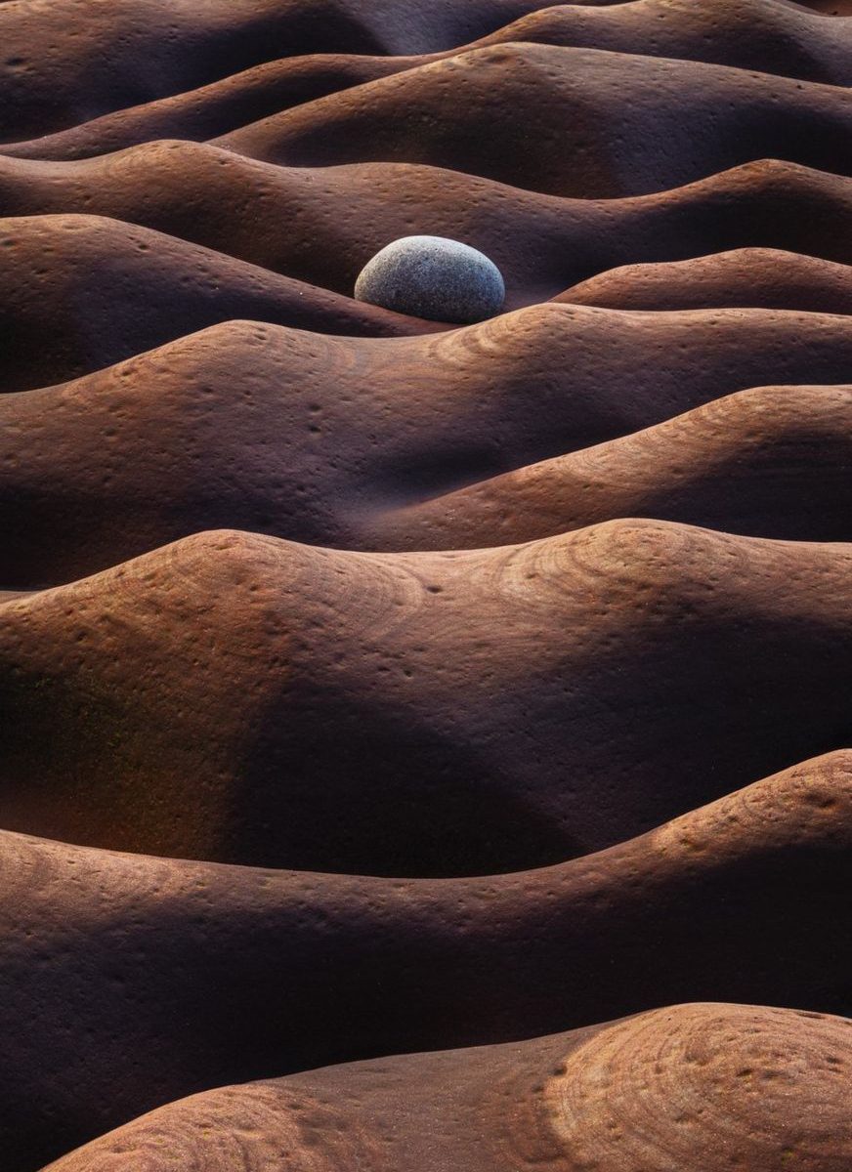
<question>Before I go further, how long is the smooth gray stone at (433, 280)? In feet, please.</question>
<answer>0.6</answer>
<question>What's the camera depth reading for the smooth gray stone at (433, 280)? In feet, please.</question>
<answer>9.2</answer>
